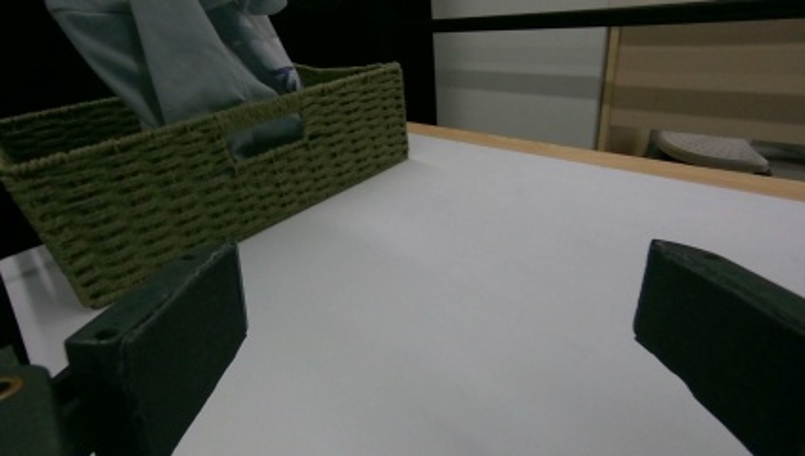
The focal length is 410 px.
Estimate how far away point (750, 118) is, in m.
1.171
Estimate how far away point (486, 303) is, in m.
0.283
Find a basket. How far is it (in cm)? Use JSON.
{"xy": [219, 171], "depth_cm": 36.7}
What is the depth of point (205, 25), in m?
0.344
